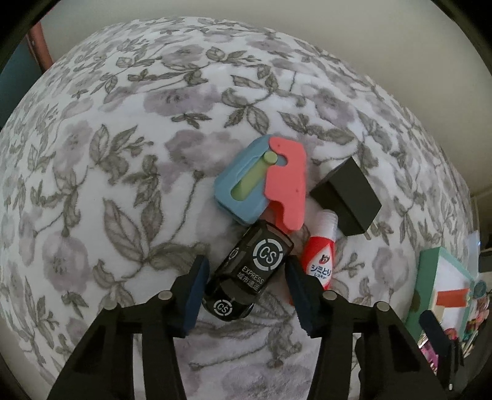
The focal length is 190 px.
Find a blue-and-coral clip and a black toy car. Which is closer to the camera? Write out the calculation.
Blue-and-coral clip: at (264, 182), depth ≈ 12.4 cm
Black toy car: at (251, 271), depth ≈ 9.9 cm
Comparison: 9.9 < 12.4
Closer: black toy car
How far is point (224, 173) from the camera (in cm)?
12.4
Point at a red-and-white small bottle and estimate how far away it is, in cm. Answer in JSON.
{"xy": [320, 258], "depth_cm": 11.3}
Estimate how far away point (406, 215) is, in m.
0.157
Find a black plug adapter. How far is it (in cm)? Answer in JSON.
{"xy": [346, 197], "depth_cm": 11.9}
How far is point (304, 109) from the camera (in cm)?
16.7
